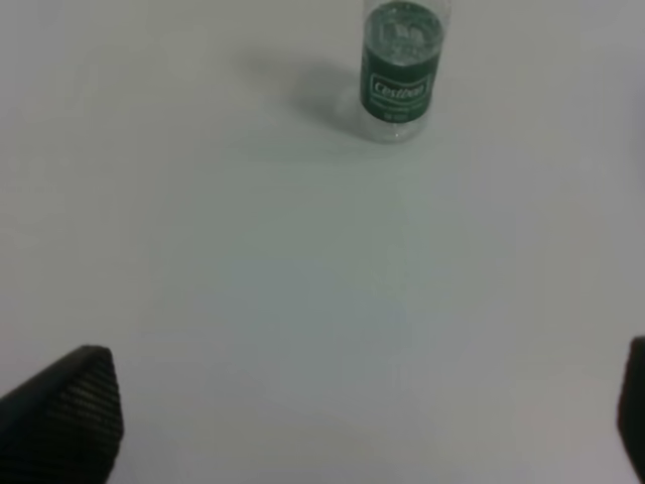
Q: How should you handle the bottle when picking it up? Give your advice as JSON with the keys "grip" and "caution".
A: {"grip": "close gently around the sides of the body", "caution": "avoid squeezing hard, as the clear walls may deform"}
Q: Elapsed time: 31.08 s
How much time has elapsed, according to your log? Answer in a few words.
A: 31.08 seconds
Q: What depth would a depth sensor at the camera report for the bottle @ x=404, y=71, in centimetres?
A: Roughly 40.0 cm from the viewpoint.
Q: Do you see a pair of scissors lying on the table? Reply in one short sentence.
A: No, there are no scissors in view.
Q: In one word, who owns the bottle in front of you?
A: Unknown
